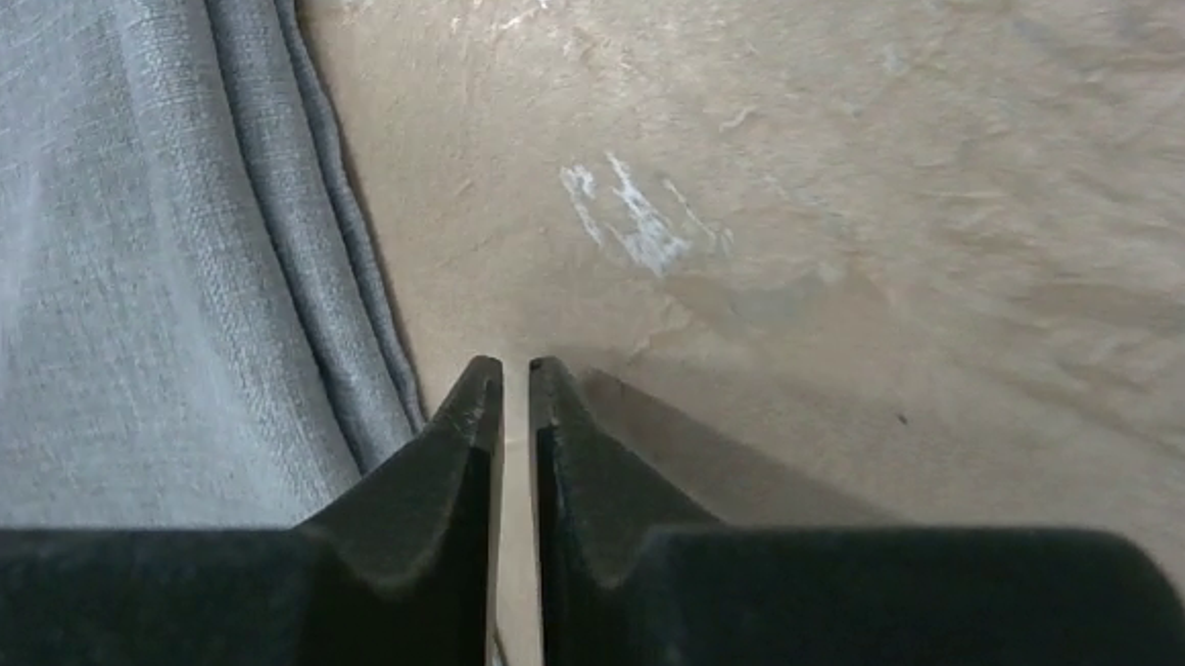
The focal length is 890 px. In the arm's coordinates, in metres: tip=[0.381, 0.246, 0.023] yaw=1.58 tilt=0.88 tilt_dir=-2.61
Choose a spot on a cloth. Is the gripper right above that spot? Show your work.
Cloth: pixel (52, 225)
Going straight down, the gripper lands at: (538, 362)
Gap right in the image ≈ -0.130 m
Gap up in the image ≈ 0.018 m
Image right, in the arm's axes = (cos(yaw), sin(yaw)) = (cos(1.58), sin(1.58)) = (-0.009, 1.000)
Image up, in the arm's axes = (-sin(yaw), cos(yaw)) = (-1.000, -0.009)
Move = gap right × image right + gap up × image up = -0.130 × (-0.009, 1.000) + 0.018 × (-1.000, -0.009) = (-0.017, -0.130) m
Target = tip + move = (0.381, 0.246) + (-0.017, -0.130) = (0.364, 0.116) m
Length of the move = √((-0.017)² + (-0.130)²) = 0.131 m
Lined up (within 0.02 m)? 0.131 ≥ 0.02, so no
